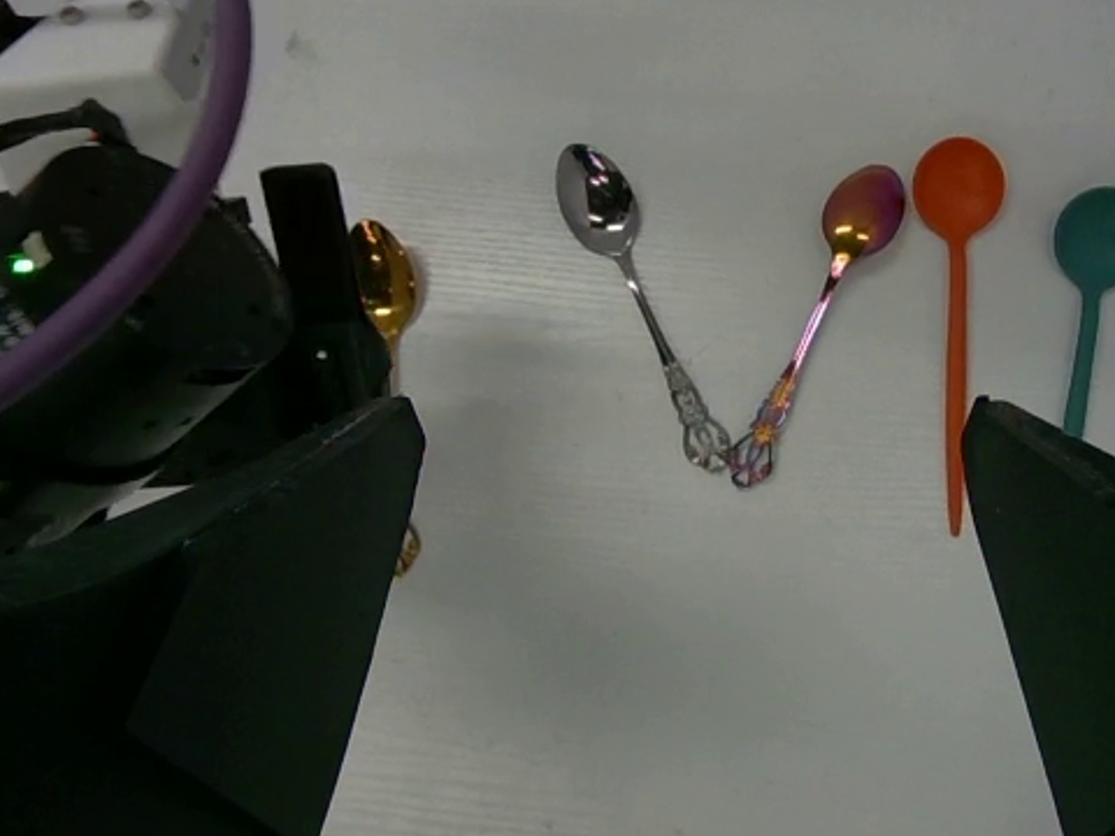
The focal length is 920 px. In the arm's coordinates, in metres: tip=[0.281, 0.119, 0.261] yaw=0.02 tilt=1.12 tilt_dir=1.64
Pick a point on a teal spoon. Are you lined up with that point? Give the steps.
Teal spoon: at (1102, 231)
Where the gripper would land, going straight down: (747, 493)
Gap right in the picture ≈ 0.157 m
Gap up in the picture ≈ 0.110 m
Picture right, in the arm's axes = (cos(yaw), sin(yaw)) = (cos(0.02), sin(0.02)) = (1.000, 0.020)
Picture up, in the arm's axes = (-sin(yaw), cos(yaw)) = (-0.020, 1.000)
Move = gap right * picture right + gap up * picture up = 0.157 * (1.000, 0.020) + 0.110 * (-0.020, 1.000) = (0.155, 0.113) m
New position = tip + move = (0.281, 0.119) + (0.155, 0.113) = (0.436, 0.232) m
Length of the move = sqrt(0.155^2 + 0.113^2) = 0.192 m
Lined up (within 0.02 m)? 0.192 >= 0.02, so no
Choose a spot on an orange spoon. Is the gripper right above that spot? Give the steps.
Orange spoon: at (958, 191)
Where the gripper would land, going straight down: (747, 493)
Gap right in the picture ≈ 0.098 m
Gap up in the picture ≈ 0.131 m
Picture right, in the arm's axes = (cos(yaw), sin(yaw)) = (cos(0.02), sin(0.02)) = (1.000, 0.020)
Picture up, in the arm's axes = (-sin(yaw), cos(yaw)) = (-0.020, 1.000)
Move = gap right * picture right + gap up * picture up = 0.098 * (1.000, 0.020) + 0.131 * (-0.020, 1.000) = (0.095, 0.133) m
New position = tip + move = (0.281, 0.119) + (0.095, 0.133) = (0.376, 0.252) m
Length of the move = sqrt(0.095^2 + 0.133^2) = 0.163 m
Lined up (within 0.02 m)? 0.163 >= 0.02, so no
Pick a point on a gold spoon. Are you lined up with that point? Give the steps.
Gold spoon: at (379, 258)
Where the gripper would land, going straight down: (747, 493)
Gap right in the picture ≈ -0.167 m
Gap up in the picture ≈ 0.105 m
Picture right, in the arm's axes = (cos(yaw), sin(yaw)) = (cos(0.02), sin(0.02)) = (1.000, 0.020)
Picture up, in the arm's axes = (-sin(yaw), cos(yaw)) = (-0.020, 1.000)
Move = gap right * picture right + gap up * picture up = -0.167 * (1.000, 0.020) + 0.105 * (-0.020, 1.000) = (-0.169, 0.102) m
New position = tip + move = (0.281, 0.119) + (-0.169, 0.102) = (0.112, 0.221) m
Length of the move = sqrt((-0.169)^2 + 0.102^2) = 0.197 m
Lined up (within 0.02 m)? 0.197 >= 0.02, so no
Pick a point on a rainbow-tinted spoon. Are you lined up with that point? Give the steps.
Rainbow-tinted spoon: at (865, 207)
Where the gripper would land, going straight down: (747, 493)
Gap right in the picture ≈ 0.055 m
Gap up in the picture ≈ 0.124 m
Picture right, in the arm's axes = (cos(yaw), sin(yaw)) = (cos(0.02), sin(0.02)) = (1.000, 0.020)
Picture up, in the arm's axes = (-sin(yaw), cos(yaw)) = (-0.020, 1.000)
Move = gap right * picture right + gap up * picture up = 0.055 * (1.000, 0.020) + 0.124 * (-0.020, 1.000) = (0.053, 0.125) m
New position = tip + move = (0.281, 0.119) + (0.053, 0.125) = (0.334, 0.244) m
Length of the move = sqrt(0.053^2 + 0.125^2) = 0.136 m
Lined up (within 0.02 m)? 0.136 >= 0.02, so no
